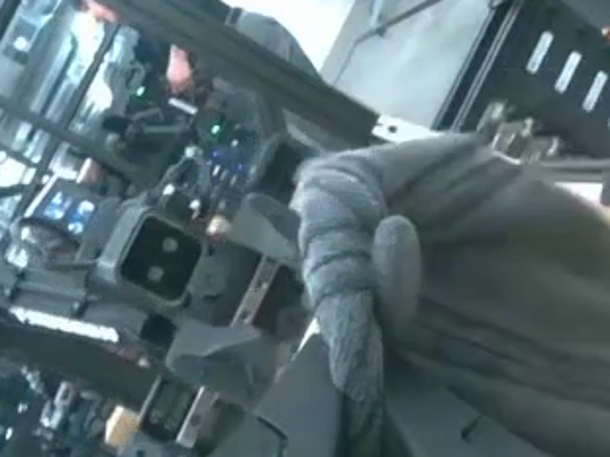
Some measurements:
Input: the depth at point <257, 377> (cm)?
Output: 30.7 cm
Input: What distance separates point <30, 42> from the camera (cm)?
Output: 431.6 cm
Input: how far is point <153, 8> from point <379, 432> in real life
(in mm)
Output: 589 mm
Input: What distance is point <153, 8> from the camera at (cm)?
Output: 60.3 cm
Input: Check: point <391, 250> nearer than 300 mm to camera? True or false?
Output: True
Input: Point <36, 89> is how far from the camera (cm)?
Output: 429.4 cm
